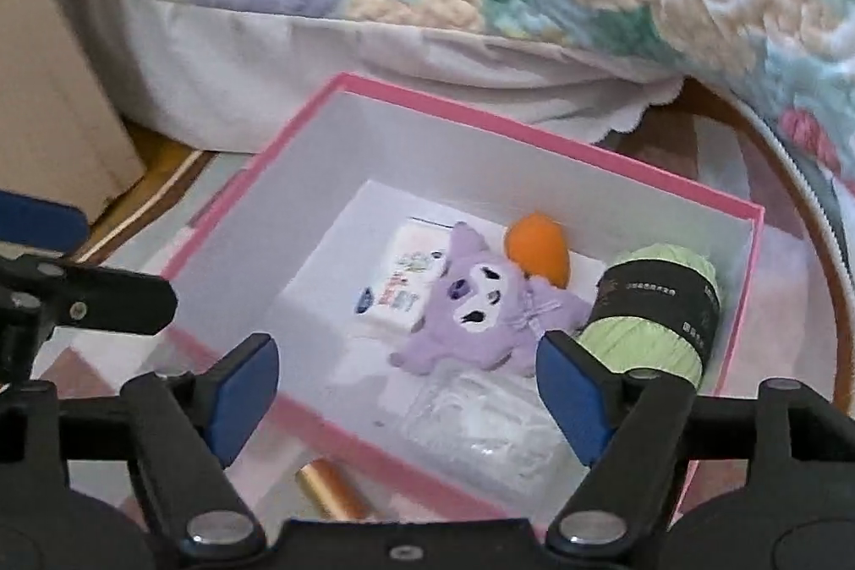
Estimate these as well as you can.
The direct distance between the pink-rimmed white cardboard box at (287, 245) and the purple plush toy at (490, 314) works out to 0.145 m.
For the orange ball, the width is 0.043 m.
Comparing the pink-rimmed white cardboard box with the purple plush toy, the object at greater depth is the pink-rimmed white cardboard box.
